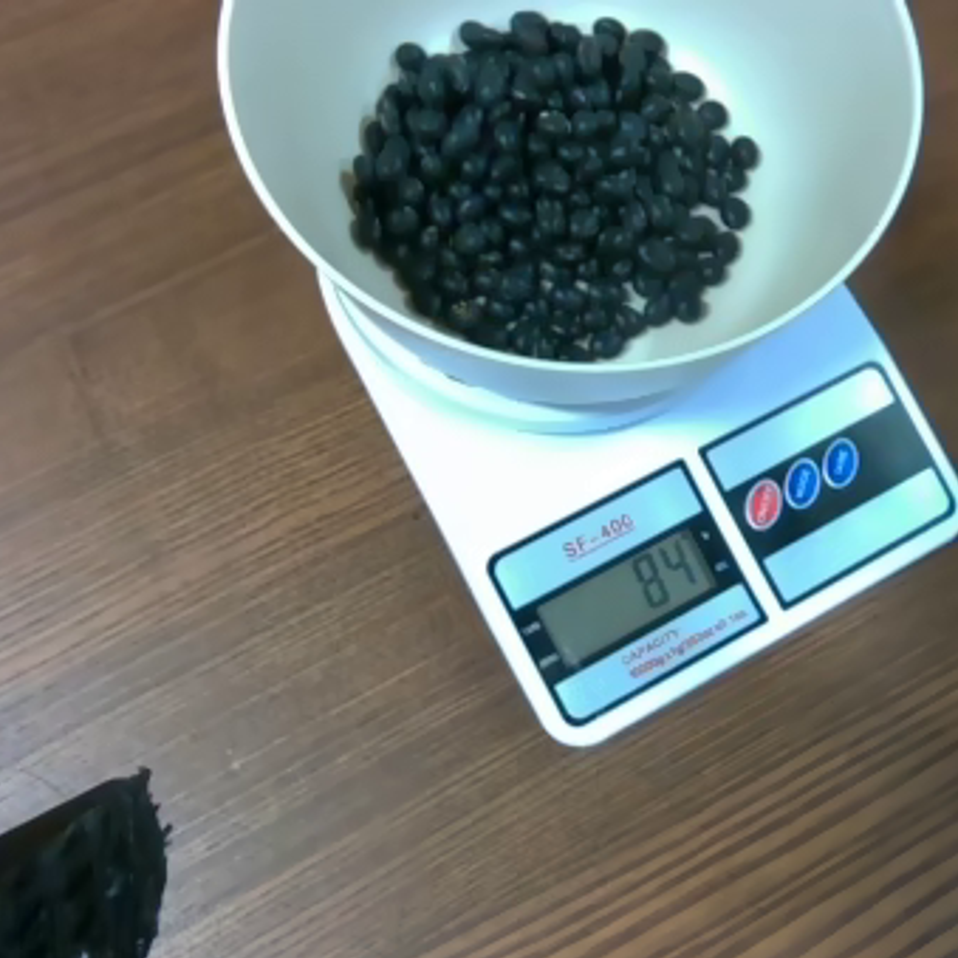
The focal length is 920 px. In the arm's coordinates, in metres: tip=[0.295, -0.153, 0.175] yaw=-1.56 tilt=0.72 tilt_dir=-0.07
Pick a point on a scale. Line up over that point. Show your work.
Scale: pixel (668, 524)
Where the gripper would land: (562, 784)
Gap right in the picture ≈ 0.030 m
Gap up in the picture ≈ 0.076 m
Picture right, in the arm's axes = (cos(yaw), sin(yaw)) = (cos(-1.56), sin(-1.56)) = (0.011, -1.000)
Picture up, in the arm's axes = (-sin(yaw), cos(yaw)) = (1.000, 0.011)
Move = gap right × picture right + gap up × picture up = 0.030 × (0.011, -1.000) + 0.076 × (1.000, 0.011) = (0.076, -0.029) m
Goal = tip + move = (0.295, -0.153) + (0.076, -0.029) = (0.371, -0.182) m
Distance to move = √(0.076² + (-0.029)²) = 0.081 m
Lined up before moving (within 0.02 m)? 0.081 ≥ 0.02, so no
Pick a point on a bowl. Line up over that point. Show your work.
Bowl: pixel (812, 66)
Where the gripper would land: (562, 784)
Gap right in the picture ≈ 0.066 m
Gap up in the picture ≈ 0.199 m
Picture right, in the arm's axes = (cos(yaw), sin(yaw)) = (cos(-1.56), sin(-1.56)) = (0.011, -1.000)
Picture up, in the arm's axes = (-sin(yaw), cos(yaw)) = (1.000, 0.011)
Move = gap right × picture right + gap up × picture up = 0.066 × (0.011, -1.000) + 0.199 × (1.000, 0.011) = (0.200, -0.064) m
Goal = tip + move = (0.295, -0.153) + (0.200, -0.064) = (0.495, -0.217) m
Distance to move = √(0.200² + (-0.064)²) = 0.210 m
Lined up before moving (within 0.02 m)? 0.210 ≥ 0.02, so no
